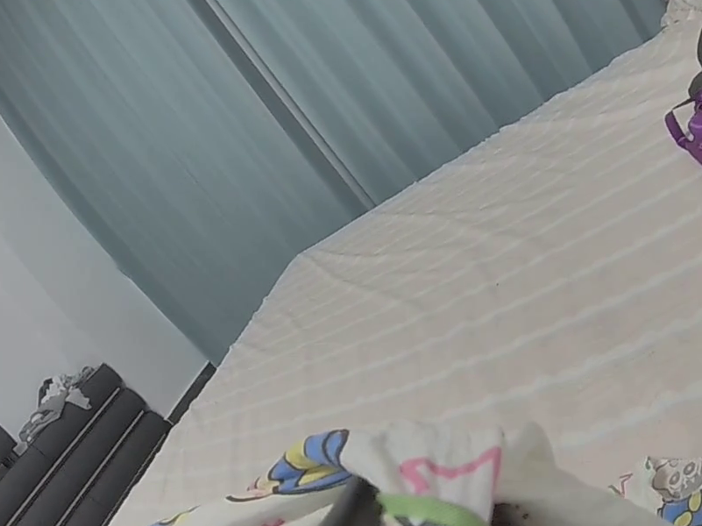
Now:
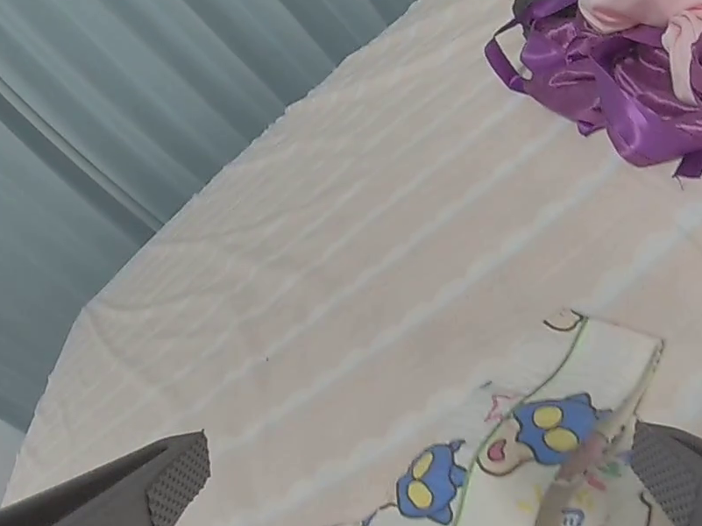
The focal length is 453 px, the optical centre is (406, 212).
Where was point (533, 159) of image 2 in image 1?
[682, 190]
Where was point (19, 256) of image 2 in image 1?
[246, 204]
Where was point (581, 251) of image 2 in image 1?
[695, 238]
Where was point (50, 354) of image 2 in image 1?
[247, 289]
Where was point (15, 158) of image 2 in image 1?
[263, 127]
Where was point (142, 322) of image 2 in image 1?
[376, 264]
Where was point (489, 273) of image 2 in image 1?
[645, 245]
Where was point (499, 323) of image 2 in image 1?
[645, 268]
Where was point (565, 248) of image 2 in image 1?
[688, 237]
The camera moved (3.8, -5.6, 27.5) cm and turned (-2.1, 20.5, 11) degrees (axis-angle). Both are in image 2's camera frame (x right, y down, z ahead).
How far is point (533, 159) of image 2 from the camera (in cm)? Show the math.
In image 1: (682, 190)
Lens distortion: too large to triangulate
Estimated depth: about 34.6 cm
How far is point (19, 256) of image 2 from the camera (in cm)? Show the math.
In image 1: (246, 204)
Lens distortion: too large to triangulate
Estimated depth: about 134.6 cm
